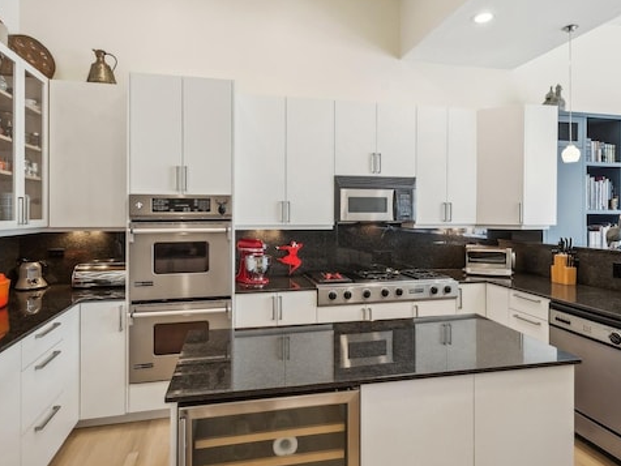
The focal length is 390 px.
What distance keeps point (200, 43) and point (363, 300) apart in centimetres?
254

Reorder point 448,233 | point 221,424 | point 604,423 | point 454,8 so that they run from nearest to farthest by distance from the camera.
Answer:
point 221,424 → point 604,423 → point 454,8 → point 448,233

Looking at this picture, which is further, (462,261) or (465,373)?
(462,261)

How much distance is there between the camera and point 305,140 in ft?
10.5

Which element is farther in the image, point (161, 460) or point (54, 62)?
point (54, 62)

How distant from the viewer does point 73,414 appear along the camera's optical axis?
101 inches

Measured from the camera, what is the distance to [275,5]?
3399 mm

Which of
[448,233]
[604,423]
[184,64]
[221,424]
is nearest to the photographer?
[221,424]

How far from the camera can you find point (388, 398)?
1.34 m

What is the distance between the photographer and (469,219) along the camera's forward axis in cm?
361

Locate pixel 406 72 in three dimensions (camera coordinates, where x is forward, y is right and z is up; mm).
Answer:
(3722, 939, 1567)

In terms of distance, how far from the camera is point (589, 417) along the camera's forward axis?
92.3 inches

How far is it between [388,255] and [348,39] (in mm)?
2060

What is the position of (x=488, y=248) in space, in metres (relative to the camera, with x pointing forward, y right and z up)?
(3.56, 1.65, -0.14)

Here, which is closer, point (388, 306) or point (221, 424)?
point (221, 424)

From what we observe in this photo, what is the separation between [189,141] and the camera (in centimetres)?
275

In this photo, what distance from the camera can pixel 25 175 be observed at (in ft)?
8.31

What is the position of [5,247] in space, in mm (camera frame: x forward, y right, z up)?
(2825, -2173, -100)

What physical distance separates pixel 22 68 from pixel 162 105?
835 millimetres

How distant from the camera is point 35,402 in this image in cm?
205

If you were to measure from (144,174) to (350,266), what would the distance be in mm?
1922

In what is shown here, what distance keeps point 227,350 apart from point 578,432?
2.33 m

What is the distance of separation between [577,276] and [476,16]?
2.21 metres
